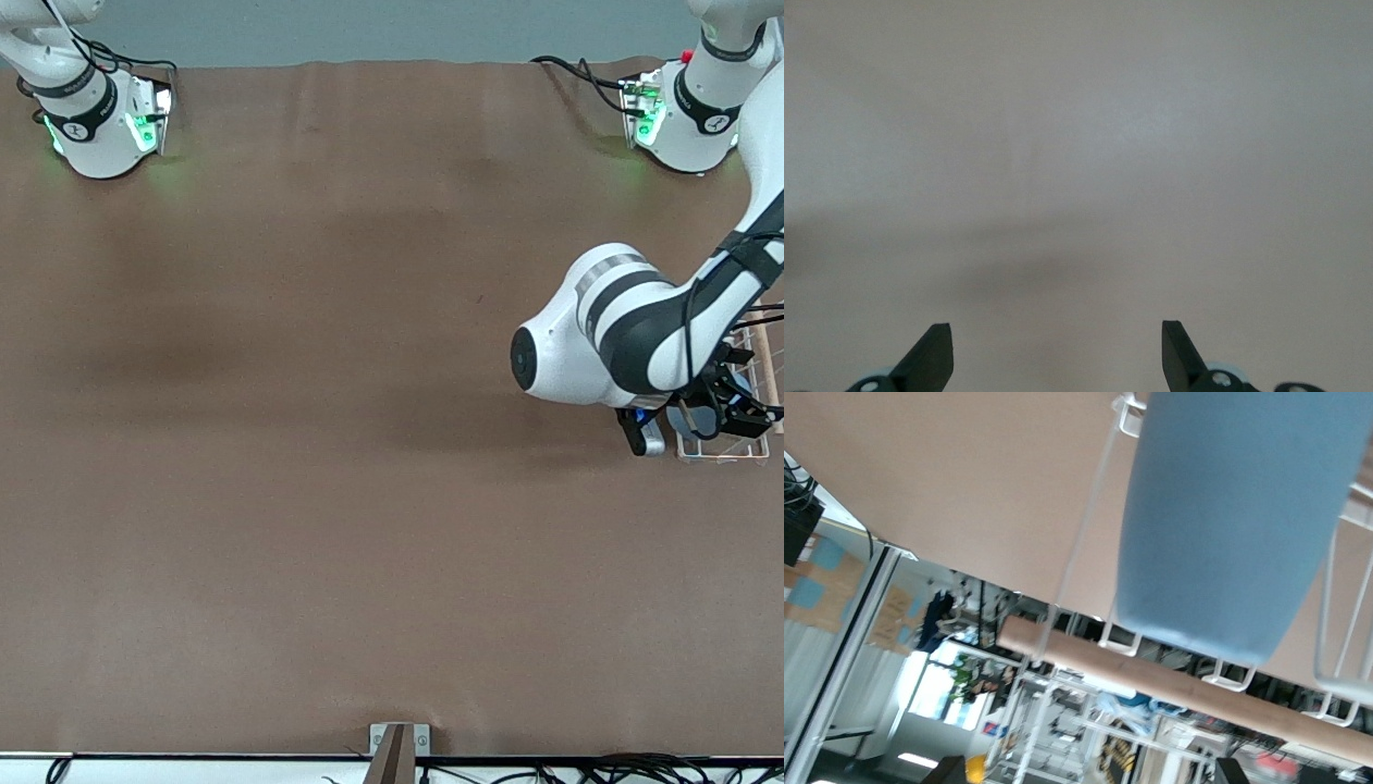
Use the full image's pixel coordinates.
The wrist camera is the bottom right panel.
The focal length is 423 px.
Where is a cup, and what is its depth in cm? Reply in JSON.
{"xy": [1244, 511], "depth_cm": 11.8}
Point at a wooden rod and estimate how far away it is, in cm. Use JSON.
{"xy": [1202, 695], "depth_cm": 18.0}
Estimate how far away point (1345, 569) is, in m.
0.386
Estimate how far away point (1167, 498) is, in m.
0.126
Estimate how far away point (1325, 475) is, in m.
0.122
